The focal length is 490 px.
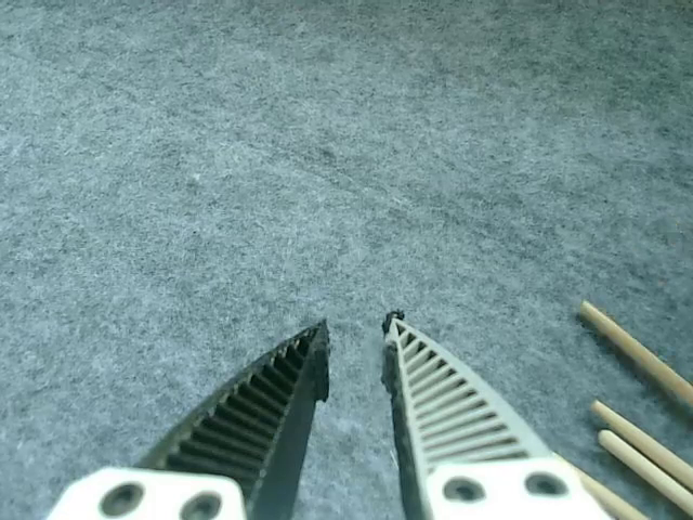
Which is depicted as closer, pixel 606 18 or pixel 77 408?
pixel 77 408

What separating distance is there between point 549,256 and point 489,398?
0.408 feet

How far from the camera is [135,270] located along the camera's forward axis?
197 millimetres

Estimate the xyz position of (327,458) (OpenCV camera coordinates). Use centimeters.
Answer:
(-0.6, 6.6, 16.2)

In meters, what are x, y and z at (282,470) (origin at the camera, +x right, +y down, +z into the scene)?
(-0.012, 0.041, 0.095)

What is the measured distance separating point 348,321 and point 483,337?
5.1cm

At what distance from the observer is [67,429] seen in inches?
6.61

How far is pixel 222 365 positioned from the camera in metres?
0.178

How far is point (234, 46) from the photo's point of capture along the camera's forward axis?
0.859 feet

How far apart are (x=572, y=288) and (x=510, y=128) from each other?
3.31 inches

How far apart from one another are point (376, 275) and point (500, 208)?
0.062 meters

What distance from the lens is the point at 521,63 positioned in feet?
0.826

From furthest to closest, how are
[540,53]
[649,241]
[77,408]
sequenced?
[540,53]
[649,241]
[77,408]

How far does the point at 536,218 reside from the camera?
20.6cm

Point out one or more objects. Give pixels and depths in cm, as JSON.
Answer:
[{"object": "grey desk", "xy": [218, 163], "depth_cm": 22.3}]

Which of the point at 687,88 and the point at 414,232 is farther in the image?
the point at 687,88

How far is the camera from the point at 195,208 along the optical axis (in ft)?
0.692

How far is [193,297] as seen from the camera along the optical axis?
0.191m
